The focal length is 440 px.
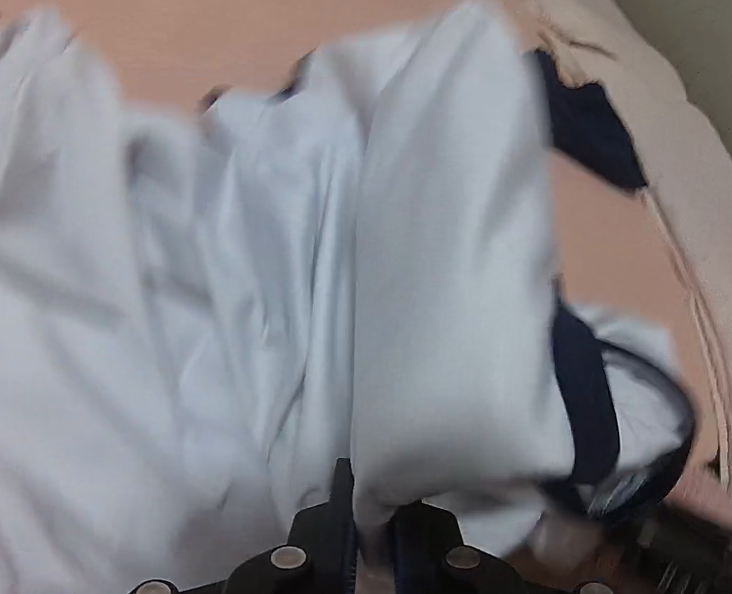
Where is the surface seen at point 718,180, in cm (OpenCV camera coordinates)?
(58.5, -22.2, 54.5)

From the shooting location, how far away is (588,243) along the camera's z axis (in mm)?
359

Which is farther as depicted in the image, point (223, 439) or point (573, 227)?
point (573, 227)

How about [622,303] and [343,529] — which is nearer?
[343,529]

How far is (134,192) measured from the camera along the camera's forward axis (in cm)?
17.9

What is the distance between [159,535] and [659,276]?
1.647 feet

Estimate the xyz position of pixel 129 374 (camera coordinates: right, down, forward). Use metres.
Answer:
(-0.091, 0.027, 0.149)

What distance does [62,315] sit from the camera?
0.147m

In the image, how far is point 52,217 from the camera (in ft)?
0.514

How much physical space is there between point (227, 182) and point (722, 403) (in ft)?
1.703

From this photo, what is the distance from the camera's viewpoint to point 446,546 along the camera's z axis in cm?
7.3

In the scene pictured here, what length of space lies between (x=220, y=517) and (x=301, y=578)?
9.8 centimetres

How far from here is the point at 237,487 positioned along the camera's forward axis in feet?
0.478

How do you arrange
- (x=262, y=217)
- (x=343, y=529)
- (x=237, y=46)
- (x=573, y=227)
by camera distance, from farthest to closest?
1. (x=573, y=227)
2. (x=237, y=46)
3. (x=262, y=217)
4. (x=343, y=529)

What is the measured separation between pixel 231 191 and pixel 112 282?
0.065m

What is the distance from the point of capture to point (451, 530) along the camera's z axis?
0.079m

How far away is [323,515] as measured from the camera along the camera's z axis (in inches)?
3.30

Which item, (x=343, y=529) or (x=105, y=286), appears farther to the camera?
(x=105, y=286)

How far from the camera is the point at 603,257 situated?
1.190 ft

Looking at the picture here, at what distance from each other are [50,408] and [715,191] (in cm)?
80.9

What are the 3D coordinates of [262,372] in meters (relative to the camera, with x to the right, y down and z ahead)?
(-0.038, 0.027, 0.157)

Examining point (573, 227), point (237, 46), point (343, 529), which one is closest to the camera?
point (343, 529)
